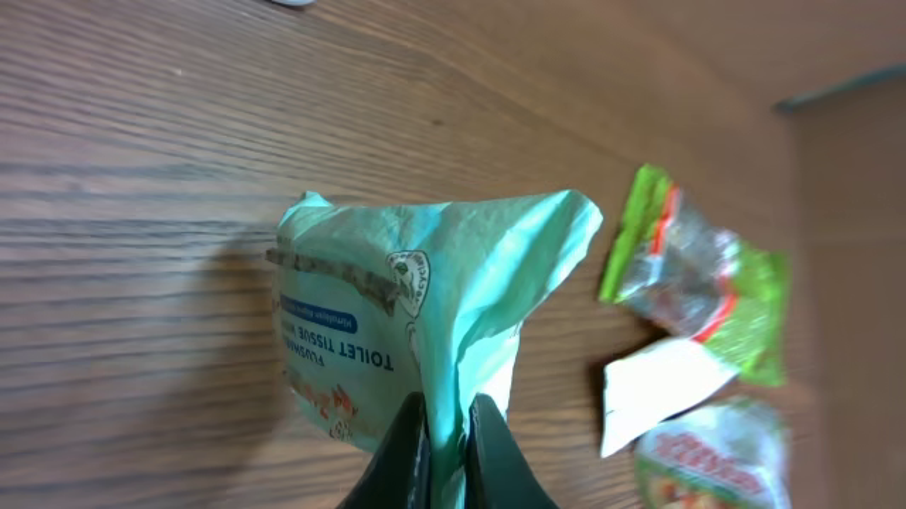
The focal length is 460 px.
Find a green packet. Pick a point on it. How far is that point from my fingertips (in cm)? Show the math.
Where the fingertips would meet: pixel (447, 420), depth ≈ 9.5 cm
Green packet: pixel (702, 283), depth ≈ 35.6 cm
Forward = object depth - fingertip depth = 35.6 - 9.5 = 26.1 cm
Right of the fingertips ≈ 19.8 cm
Down from the fingertips ≈ -1.0 cm
Total distance = sqrt(forward^2 + right^2 + down^2) = sqrt(26.1^2 + 19.8^2 + (-1.0)^2) = 32.8 cm
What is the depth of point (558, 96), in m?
0.366
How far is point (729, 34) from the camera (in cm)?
51.8
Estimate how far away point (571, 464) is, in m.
0.319
